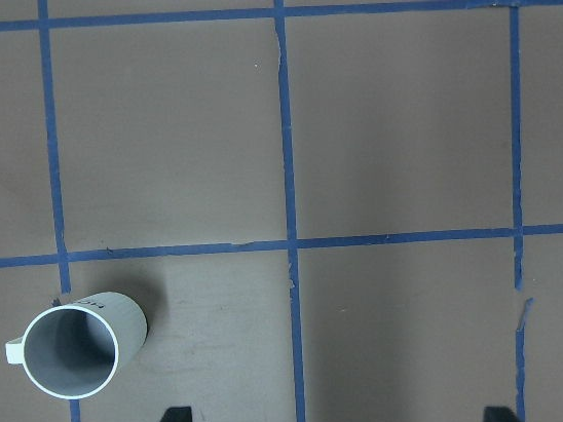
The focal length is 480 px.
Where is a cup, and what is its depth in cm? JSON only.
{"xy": [74, 346], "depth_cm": 48.3}
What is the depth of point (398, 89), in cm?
49.3
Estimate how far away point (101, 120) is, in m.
0.488
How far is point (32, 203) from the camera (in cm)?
49.2
